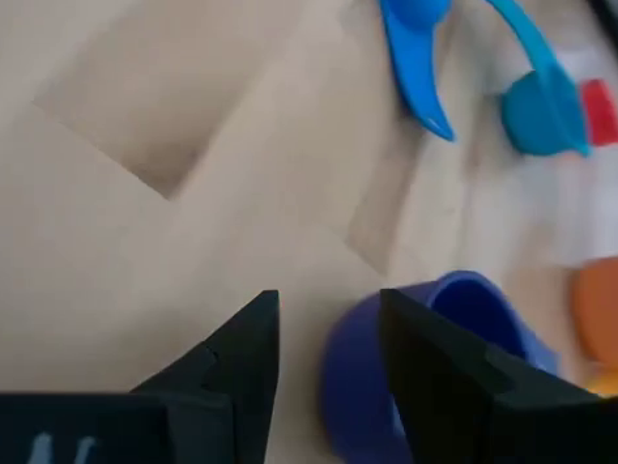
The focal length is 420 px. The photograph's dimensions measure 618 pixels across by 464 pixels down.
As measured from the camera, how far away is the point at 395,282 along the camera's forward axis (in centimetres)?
19.6

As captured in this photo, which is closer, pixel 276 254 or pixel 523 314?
pixel 276 254

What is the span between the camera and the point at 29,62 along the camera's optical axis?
111 mm

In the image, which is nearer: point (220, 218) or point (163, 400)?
point (163, 400)

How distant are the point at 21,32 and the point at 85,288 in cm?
7.3

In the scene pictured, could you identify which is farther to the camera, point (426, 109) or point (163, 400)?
point (426, 109)

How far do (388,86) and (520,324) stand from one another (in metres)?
0.138

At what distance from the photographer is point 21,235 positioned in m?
0.101

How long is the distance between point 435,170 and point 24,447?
0.237m

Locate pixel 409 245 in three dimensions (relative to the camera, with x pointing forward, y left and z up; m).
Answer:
(0.210, -0.049, -0.006)

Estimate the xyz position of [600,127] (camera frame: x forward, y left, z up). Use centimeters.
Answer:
(40.5, -27.1, 9.8)

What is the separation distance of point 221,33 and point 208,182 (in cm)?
6.2

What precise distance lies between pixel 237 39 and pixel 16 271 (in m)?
0.116

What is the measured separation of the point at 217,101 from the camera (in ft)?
0.495

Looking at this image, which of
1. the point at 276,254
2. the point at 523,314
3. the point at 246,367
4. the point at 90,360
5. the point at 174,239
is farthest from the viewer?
the point at 523,314

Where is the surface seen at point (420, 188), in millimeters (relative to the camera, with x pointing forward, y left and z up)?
(228, -59, 23)

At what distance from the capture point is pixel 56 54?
116mm

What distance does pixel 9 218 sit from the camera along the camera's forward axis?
0.326 feet

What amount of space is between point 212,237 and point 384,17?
0.581 feet

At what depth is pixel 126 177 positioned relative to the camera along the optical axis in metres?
0.122

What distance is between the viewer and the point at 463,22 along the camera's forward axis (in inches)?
12.74

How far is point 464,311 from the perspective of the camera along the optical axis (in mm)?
166

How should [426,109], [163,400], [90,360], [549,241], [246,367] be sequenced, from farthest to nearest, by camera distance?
[549,241] > [426,109] > [90,360] > [246,367] > [163,400]
